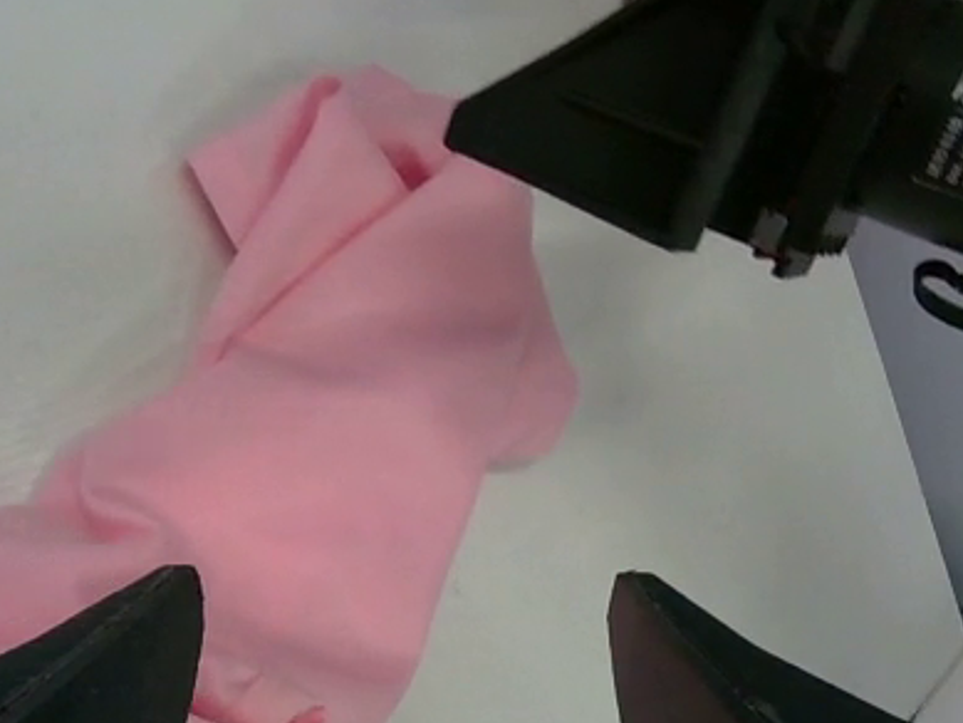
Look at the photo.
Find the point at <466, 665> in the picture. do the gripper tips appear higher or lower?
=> higher
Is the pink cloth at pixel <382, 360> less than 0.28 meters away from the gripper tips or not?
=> yes
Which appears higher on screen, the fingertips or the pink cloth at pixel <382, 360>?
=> the pink cloth at pixel <382, 360>
